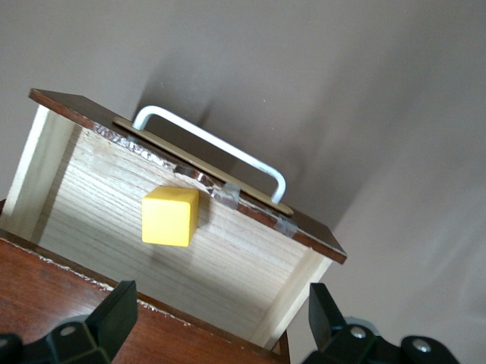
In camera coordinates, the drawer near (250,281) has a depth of 368 millimeters.
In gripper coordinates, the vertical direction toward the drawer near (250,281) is down.
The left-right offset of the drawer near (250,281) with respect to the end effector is 20 millimeters to the right.
